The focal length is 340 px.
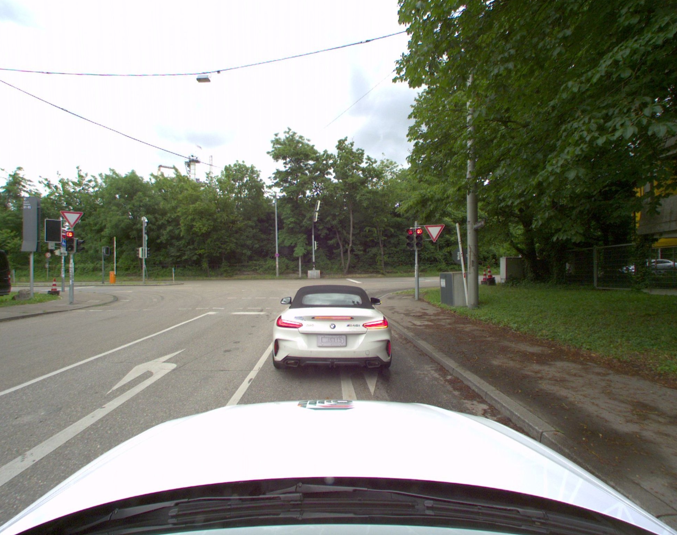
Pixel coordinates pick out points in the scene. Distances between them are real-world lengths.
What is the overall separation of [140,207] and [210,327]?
118 feet

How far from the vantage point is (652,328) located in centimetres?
659

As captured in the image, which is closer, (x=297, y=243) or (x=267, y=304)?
(x=267, y=304)

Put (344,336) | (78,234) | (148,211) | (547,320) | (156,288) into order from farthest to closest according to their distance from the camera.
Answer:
(78,234)
(148,211)
(156,288)
(547,320)
(344,336)

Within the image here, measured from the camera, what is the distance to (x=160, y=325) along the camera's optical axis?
917 cm

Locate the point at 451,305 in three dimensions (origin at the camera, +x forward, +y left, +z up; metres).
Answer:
(12.48, -4.06, -1.35)

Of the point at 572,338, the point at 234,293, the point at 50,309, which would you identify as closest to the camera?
the point at 572,338

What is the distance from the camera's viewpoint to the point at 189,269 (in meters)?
40.3

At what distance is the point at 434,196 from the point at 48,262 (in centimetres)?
4699

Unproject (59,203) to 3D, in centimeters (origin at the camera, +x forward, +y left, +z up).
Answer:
(4284, 3713, 845)

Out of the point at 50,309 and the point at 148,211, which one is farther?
the point at 148,211

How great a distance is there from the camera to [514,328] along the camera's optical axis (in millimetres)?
7889

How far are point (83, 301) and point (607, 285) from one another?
81.8 feet

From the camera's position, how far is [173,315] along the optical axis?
11.1m

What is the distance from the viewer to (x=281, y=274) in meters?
40.4

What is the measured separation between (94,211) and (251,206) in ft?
74.4

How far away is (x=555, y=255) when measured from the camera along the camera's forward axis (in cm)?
1763

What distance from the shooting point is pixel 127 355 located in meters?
5.96

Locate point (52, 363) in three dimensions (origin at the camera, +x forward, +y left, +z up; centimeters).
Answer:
(541, 485, -160)

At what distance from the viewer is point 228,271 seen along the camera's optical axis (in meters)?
39.1

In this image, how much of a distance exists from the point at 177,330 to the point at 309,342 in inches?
209

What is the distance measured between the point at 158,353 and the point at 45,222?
12.2 metres
